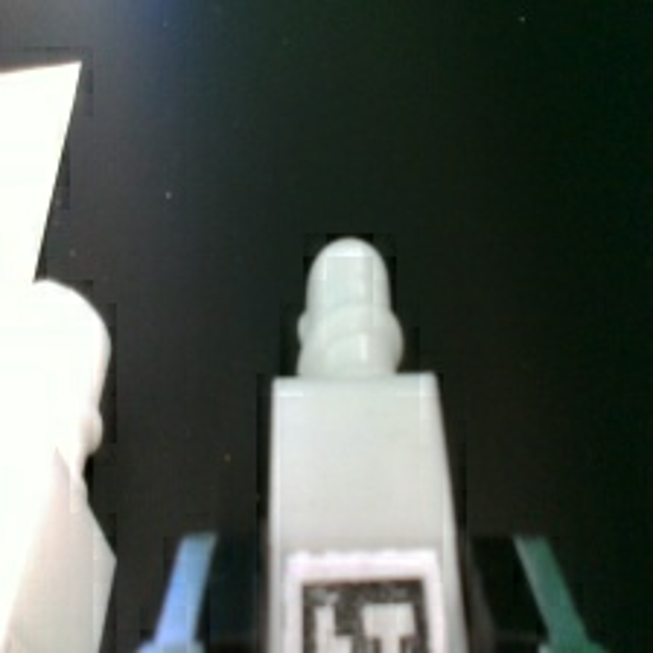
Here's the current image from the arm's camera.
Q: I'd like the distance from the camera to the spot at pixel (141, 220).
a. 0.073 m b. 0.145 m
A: b.
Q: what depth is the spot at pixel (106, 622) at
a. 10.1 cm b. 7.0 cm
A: a.
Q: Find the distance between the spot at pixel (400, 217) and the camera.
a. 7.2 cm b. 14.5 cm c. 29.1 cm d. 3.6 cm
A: b.
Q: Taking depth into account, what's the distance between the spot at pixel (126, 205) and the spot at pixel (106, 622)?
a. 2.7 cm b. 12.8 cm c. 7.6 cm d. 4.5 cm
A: c.
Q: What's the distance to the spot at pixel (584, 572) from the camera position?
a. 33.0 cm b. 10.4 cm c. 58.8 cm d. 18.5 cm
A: b.
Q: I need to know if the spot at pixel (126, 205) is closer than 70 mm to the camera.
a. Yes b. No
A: b.
